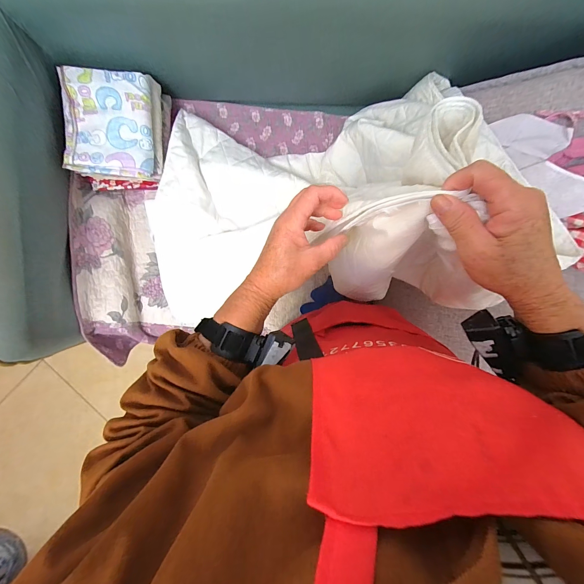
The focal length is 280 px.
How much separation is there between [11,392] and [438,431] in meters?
1.819

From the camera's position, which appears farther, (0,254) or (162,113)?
(162,113)

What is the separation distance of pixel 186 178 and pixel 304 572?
0.803 meters

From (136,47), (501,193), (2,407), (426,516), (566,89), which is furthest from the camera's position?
(2,407)

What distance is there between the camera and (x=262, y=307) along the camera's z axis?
32.1cm

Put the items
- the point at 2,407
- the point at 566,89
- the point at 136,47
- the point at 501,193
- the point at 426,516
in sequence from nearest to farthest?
the point at 426,516
the point at 501,193
the point at 566,89
the point at 136,47
the point at 2,407

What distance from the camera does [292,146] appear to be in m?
0.864

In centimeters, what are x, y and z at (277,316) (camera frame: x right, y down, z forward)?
(-4.5, 7.8, 88.9)

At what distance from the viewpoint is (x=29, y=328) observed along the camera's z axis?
617 mm

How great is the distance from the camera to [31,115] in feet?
2.054

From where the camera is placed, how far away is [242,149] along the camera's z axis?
0.795m

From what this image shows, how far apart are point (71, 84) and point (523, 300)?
0.973 m

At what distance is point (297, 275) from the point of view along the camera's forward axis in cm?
31.6

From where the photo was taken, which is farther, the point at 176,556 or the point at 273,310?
the point at 273,310

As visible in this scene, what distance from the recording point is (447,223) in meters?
0.255

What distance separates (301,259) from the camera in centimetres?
31.4

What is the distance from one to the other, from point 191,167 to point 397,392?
76.4cm

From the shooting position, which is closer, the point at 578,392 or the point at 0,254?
the point at 578,392

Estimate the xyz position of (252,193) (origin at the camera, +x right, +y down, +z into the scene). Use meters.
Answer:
(-0.110, -0.276, 0.792)

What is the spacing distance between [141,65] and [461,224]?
2.852ft

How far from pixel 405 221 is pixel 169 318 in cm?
78.9

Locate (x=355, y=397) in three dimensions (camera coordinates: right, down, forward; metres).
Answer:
(0.046, 0.077, 0.206)

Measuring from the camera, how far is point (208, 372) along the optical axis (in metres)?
0.277
